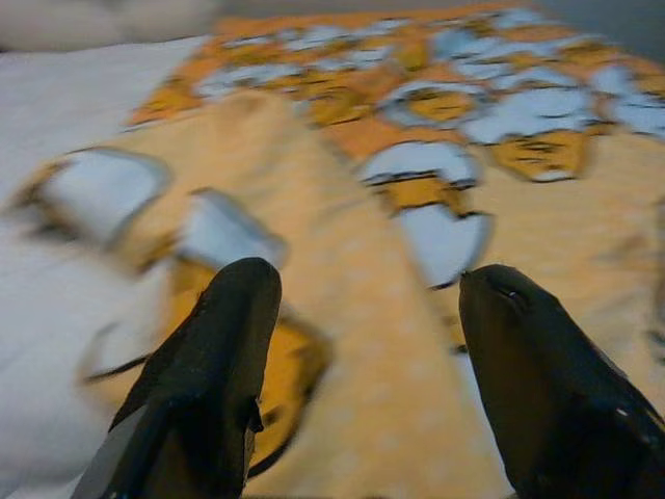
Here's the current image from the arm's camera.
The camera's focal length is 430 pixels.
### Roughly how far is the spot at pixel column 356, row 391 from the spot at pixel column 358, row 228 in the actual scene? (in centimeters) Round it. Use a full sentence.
The real-world distance between the spot at pixel column 356, row 391 and the spot at pixel column 358, row 228 is approximately 13 cm.

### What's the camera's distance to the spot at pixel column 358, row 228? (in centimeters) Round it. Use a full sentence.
The spot at pixel column 358, row 228 sits 33 cm from the camera.

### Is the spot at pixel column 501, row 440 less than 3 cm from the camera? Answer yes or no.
no

